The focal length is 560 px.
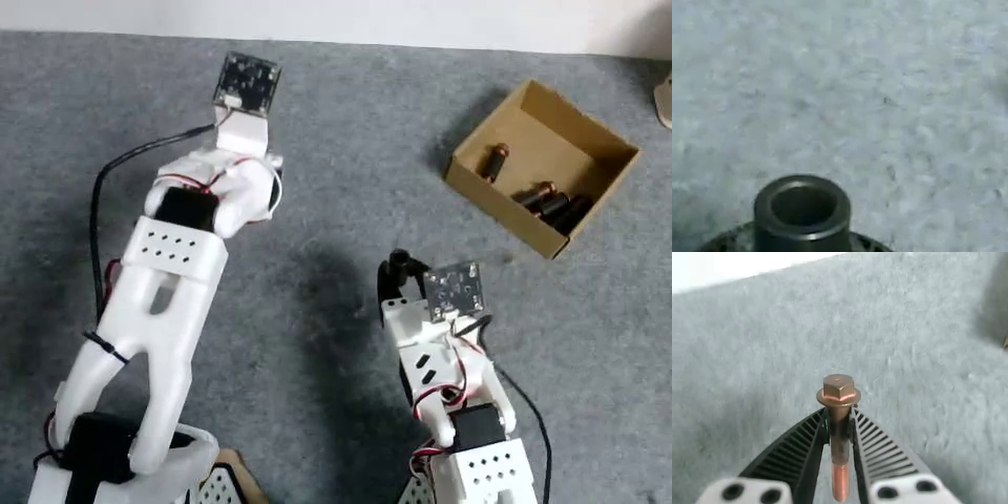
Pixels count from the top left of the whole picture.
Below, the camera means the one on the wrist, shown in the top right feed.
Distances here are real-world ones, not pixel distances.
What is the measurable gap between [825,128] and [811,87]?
1.21 inches

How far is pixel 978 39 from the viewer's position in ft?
1.054

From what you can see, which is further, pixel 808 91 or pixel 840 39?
pixel 840 39

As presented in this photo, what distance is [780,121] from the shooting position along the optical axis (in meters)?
0.267

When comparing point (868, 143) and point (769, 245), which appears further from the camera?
point (868, 143)

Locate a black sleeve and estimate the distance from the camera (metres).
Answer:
[800,215], 0.116 metres

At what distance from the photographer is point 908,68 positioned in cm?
30.1

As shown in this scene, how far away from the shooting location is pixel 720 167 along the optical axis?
0.246 m

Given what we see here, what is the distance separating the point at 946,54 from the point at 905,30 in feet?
0.095

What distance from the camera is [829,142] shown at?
0.259 metres

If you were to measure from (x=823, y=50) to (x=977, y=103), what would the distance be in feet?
0.286

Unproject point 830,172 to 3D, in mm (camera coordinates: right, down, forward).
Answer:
(-4, 20, 245)

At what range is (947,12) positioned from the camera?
1.109 ft

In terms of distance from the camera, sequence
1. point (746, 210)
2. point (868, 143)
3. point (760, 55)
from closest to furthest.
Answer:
point (746, 210), point (868, 143), point (760, 55)

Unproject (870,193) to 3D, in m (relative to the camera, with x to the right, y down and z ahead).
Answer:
(0.013, 0.029, 0.239)

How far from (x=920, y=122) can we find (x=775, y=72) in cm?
8.0

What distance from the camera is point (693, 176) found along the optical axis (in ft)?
0.792

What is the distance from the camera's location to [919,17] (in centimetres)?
33.4
